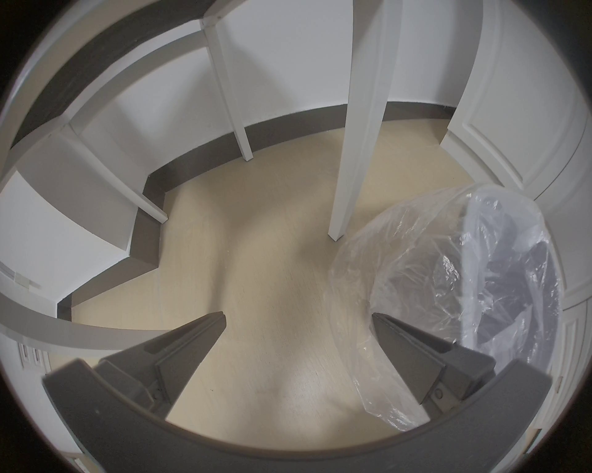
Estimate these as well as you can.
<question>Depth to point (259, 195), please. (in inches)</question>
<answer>15.8 inches</answer>
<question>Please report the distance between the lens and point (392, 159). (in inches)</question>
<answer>16.9 inches</answer>
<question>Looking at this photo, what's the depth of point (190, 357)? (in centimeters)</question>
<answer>5.5 centimeters</answer>
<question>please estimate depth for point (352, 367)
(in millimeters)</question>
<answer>224 millimeters</answer>
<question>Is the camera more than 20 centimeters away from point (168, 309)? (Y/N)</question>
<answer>Y</answer>
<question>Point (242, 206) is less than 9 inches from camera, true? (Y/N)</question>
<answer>N</answer>
